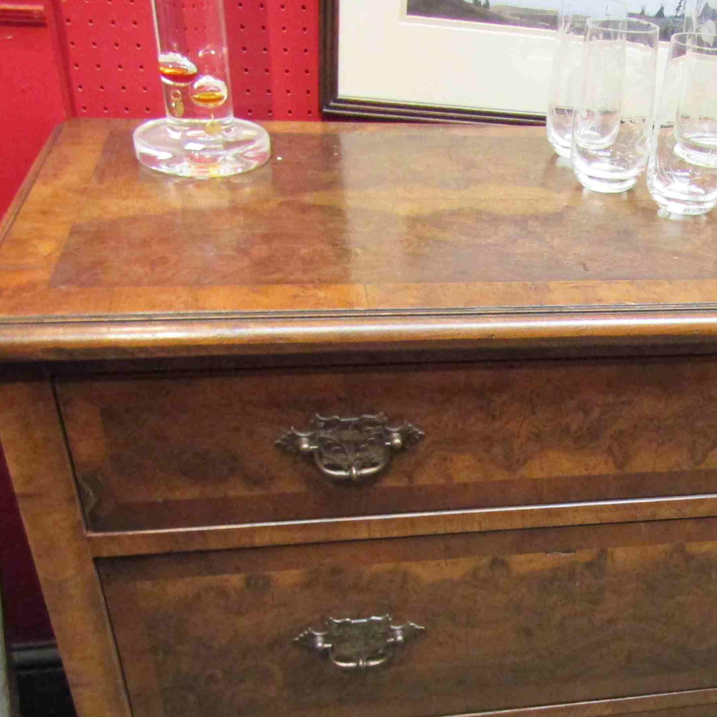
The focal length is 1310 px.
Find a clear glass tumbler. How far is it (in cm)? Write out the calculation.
Pixel: (695, 123)
Endpoints: (682, 212), (710, 33)
Apparent span = sqrt((710 - 682)**2 + (212 - 33)**2) = 181 px
Actual span ~ 13.7 cm
Depth = focal length * actual span / apparent span = 1310 * 13.7 / 181 = 99.2 cm
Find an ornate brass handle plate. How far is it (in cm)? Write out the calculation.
Pixel: (349, 445)
Endpoints: (275, 445), (422, 436)
Apparent span = sqrt((422 - 275)**2 + (445 - 436)**2) = 147 px
Actual span ~ 9.8 cm
Depth = focal length * actual span / apparent span = 1310 * 9.8 / 147 = 87.3 cm
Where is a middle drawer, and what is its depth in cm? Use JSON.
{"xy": [570, 612], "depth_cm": 99.8}
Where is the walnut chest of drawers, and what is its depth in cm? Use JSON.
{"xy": [544, 515], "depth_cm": 93.6}
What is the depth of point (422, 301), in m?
0.843
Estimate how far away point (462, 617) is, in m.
0.979
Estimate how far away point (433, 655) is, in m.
0.996
